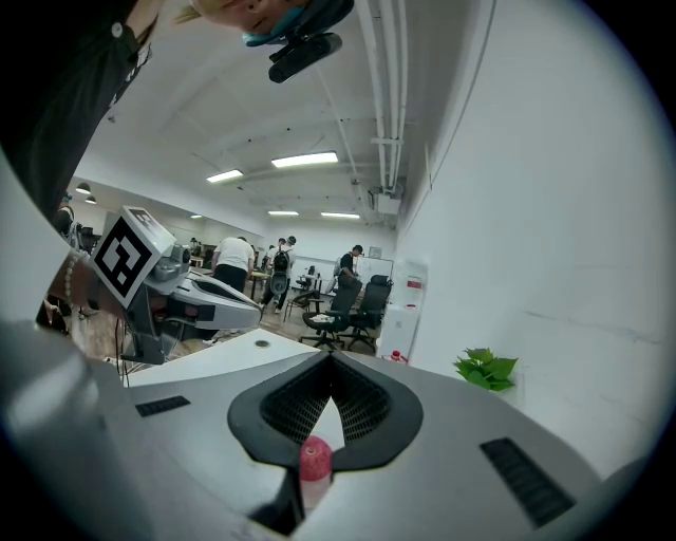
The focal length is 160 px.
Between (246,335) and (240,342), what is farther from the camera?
(246,335)

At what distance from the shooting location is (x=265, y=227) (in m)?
5.454

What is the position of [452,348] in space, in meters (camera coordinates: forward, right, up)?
(0.637, 0.577, -0.379)

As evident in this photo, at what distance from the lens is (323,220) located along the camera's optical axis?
5.023 meters

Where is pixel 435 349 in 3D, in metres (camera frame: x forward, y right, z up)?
(0.828, 0.614, -0.479)

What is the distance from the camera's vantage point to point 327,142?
2.639 meters

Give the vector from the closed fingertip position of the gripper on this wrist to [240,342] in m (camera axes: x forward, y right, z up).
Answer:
(0.431, -0.368, -0.227)

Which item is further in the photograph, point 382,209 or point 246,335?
point 382,209

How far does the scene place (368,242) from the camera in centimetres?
473.5

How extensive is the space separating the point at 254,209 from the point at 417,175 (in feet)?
17.723

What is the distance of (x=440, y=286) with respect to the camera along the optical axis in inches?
38.59

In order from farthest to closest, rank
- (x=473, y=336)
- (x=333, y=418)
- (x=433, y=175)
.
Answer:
(x=433, y=175)
(x=473, y=336)
(x=333, y=418)

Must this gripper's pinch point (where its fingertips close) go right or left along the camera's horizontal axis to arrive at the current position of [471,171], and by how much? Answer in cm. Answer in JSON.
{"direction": "right", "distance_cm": 74.4}

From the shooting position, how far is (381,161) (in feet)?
6.657

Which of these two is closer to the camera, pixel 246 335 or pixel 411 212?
pixel 246 335

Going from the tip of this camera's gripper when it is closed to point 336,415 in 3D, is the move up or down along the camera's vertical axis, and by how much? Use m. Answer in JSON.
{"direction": "down", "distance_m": 0.297}

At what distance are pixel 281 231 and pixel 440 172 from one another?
507.4 centimetres

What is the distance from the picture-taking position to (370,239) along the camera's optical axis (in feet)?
15.522

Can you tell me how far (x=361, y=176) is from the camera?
3354 millimetres

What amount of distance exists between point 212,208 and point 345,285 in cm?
514.3

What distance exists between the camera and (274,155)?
3.175 m

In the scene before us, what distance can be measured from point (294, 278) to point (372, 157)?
4045mm

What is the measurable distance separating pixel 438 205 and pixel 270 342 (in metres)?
1.604

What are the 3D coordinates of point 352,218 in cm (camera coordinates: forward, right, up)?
(486.2, 51.5, 168.8)

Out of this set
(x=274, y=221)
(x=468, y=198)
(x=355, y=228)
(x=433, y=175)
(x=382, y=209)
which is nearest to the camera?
(x=468, y=198)

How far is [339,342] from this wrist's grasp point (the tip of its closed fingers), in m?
2.359

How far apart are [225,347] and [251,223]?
5819 mm
